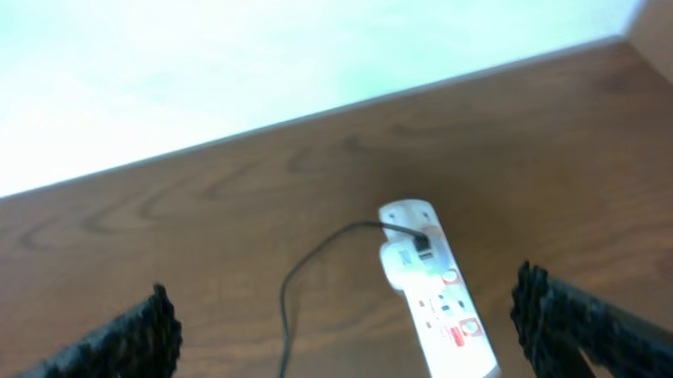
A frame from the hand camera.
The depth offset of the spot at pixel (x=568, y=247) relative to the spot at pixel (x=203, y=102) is -12 cm.
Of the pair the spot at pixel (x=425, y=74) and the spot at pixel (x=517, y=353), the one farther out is the spot at pixel (x=425, y=74).
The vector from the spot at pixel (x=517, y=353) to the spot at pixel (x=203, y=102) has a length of 51 cm.
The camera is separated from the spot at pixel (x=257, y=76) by 49 cm.
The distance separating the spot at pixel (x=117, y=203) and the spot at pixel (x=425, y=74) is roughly 54 cm.
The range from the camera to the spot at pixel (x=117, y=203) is 55 cm.
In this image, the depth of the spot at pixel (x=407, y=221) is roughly 41 cm.
